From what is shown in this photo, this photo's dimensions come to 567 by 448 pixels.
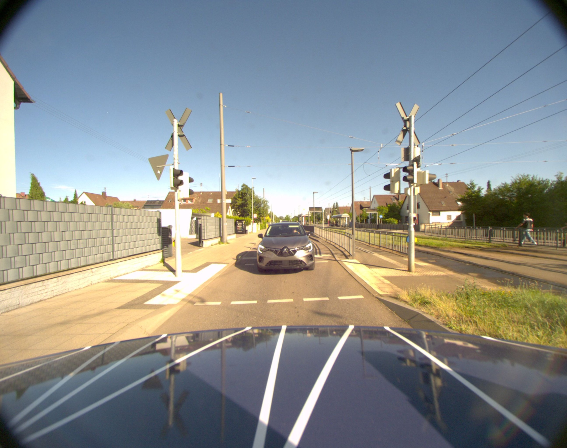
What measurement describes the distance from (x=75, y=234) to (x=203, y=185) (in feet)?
180

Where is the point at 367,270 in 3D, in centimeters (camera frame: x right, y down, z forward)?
(277, 146, 663)

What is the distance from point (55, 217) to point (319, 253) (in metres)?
9.19

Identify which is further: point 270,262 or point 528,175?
point 528,175

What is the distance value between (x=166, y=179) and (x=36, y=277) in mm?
3079

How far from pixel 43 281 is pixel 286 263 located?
197 inches

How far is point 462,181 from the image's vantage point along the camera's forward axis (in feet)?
144

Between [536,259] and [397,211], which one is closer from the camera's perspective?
[536,259]

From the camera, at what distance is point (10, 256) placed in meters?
3.37

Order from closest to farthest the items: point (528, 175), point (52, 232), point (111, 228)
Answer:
point (52, 232) → point (111, 228) → point (528, 175)

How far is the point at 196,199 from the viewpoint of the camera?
52.7m

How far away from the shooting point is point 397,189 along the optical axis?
584 cm

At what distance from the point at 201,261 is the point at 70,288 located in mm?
4491

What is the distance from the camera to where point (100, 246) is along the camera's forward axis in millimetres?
5034

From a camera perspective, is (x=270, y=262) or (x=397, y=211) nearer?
(x=270, y=262)

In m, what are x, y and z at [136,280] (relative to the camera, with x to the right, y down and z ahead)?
(-4.25, 1.55, 5.73)

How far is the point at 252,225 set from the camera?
29.5 meters

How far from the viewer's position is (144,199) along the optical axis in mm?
77991

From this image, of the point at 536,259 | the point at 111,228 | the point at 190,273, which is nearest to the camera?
the point at 111,228

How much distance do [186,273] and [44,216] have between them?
11.7 ft

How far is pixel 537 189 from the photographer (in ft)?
67.4

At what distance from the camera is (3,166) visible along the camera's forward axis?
7.04 meters

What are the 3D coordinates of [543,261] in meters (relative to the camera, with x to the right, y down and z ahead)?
(9.72, 1.32, 7.47)
